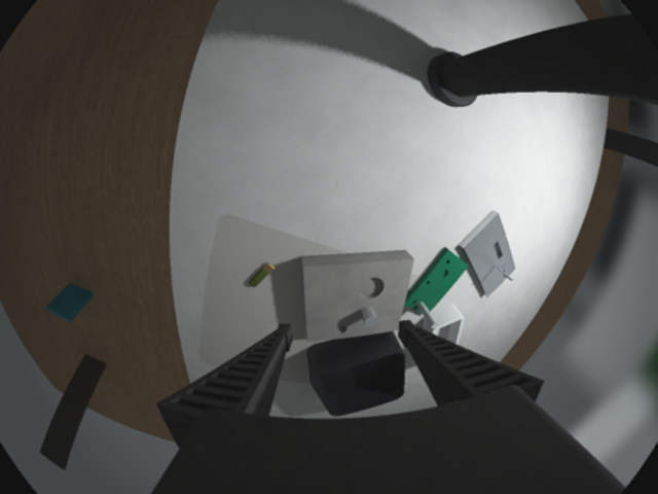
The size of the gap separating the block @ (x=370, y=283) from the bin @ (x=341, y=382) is 1.4 centimeters.
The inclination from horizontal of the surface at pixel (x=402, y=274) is 0 deg.
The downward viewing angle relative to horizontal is 63 deg.
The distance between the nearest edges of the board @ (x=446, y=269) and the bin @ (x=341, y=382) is 6.1 centimeters.
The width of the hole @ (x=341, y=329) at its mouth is 2.1 centimeters.
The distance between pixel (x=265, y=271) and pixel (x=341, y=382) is 37.1 centimeters.
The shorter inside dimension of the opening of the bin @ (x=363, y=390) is 18.1 centimeters.
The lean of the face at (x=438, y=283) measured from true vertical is 90 deg.
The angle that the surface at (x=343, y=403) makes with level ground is 90 deg.
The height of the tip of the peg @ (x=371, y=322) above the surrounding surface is 2.7 centimeters.
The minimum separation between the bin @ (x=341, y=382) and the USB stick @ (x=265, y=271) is 18.0 centimeters.
